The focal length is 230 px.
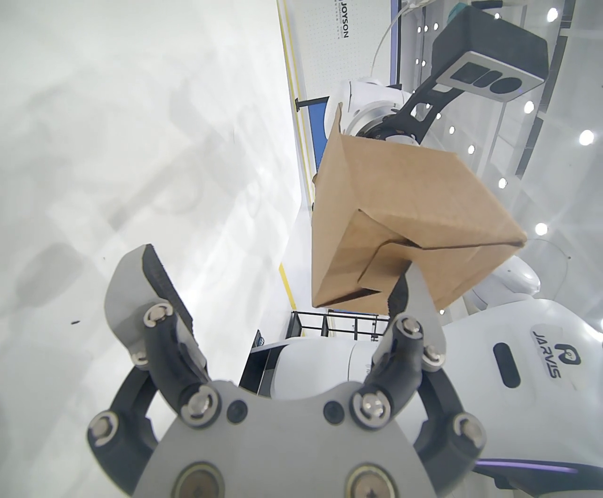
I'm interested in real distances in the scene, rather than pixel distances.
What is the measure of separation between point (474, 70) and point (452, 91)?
59 mm

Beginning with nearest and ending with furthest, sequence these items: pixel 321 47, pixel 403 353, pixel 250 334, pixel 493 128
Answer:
pixel 403 353
pixel 250 334
pixel 321 47
pixel 493 128

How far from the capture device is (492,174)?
4.243 metres

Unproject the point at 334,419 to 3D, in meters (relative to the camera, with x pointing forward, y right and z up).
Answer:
(0.056, 0.012, -0.042)

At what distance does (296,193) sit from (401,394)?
2.113 feet

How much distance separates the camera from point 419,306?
0.093 metres

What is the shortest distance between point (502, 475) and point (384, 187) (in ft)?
1.615

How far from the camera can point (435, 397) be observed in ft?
0.226

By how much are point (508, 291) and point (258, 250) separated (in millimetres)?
537

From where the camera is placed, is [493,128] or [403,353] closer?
[403,353]

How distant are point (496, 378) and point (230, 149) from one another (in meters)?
0.511

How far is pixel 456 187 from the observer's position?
11.1 centimetres

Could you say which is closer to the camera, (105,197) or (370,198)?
(370,198)

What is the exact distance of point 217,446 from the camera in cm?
4.9

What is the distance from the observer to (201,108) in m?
0.243

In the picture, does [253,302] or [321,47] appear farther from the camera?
[321,47]

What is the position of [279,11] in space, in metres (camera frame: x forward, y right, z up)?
(2.135, -0.091, 2.464)

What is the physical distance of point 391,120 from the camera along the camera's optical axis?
0.697 ft

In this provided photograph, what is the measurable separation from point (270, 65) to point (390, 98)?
11.72 inches

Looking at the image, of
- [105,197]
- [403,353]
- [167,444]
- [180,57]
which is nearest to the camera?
[167,444]

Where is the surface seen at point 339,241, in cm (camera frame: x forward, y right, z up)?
(10.8, 2.4, 0.5)

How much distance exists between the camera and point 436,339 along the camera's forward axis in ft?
0.269

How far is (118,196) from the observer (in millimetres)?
159
